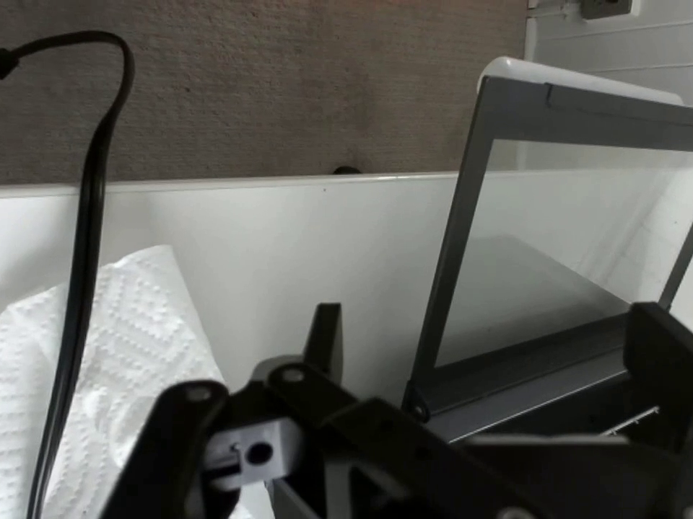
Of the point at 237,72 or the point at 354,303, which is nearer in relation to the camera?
the point at 354,303

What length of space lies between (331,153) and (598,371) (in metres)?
0.832

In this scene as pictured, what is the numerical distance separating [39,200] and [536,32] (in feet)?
4.294

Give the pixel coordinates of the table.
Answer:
(279,238)

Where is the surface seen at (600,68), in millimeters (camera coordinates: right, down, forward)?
(561, -425, 1139)

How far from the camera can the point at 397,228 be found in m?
0.289

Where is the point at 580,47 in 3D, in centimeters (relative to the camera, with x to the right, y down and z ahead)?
(52.9, -48.2, 116.8)

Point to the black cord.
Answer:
(87,209)

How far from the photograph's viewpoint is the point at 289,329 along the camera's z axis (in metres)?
0.265

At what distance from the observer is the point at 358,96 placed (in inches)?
43.45

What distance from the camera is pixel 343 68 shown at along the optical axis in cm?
107.3

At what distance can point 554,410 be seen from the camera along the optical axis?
1.015ft

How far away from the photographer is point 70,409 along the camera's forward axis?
0.199 meters

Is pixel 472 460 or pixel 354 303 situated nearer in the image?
pixel 472 460

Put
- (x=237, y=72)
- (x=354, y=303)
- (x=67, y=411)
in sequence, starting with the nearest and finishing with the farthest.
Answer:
1. (x=67, y=411)
2. (x=354, y=303)
3. (x=237, y=72)

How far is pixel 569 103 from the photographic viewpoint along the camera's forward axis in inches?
9.63

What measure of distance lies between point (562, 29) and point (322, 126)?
61.6cm

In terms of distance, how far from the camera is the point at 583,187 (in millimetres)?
305

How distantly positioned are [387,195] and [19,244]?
0.535ft
